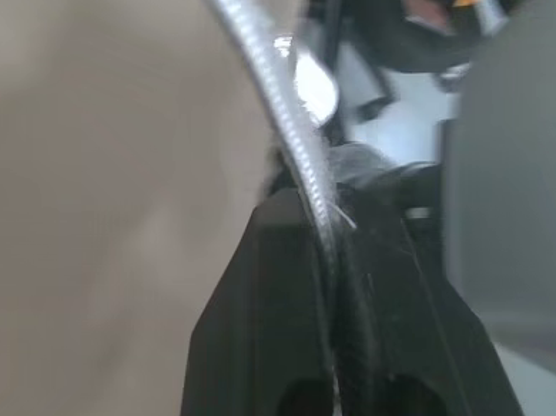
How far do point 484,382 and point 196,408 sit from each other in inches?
1.21

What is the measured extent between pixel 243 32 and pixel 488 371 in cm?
4.9

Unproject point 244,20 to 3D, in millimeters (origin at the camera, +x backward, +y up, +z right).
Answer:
(-68, 23, -4)

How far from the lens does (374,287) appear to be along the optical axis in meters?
0.067

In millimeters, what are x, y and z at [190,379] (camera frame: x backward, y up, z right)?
(-62, -19, -10)

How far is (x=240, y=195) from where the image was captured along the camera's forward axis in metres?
0.125

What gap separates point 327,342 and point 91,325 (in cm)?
4.8

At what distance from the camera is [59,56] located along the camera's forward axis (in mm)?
105

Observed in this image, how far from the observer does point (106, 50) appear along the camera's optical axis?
0.113m

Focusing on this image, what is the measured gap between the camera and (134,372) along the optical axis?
0.095 meters

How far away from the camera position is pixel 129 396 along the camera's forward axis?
0.093 m

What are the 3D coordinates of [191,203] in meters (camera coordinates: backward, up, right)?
(-0.115, 0.001, -0.018)

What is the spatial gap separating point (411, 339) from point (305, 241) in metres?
0.019

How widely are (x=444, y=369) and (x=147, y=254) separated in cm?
6.1

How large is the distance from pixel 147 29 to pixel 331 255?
74 millimetres

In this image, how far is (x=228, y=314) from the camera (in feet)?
0.218

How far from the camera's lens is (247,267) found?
71 millimetres

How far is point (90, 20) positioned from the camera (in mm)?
112
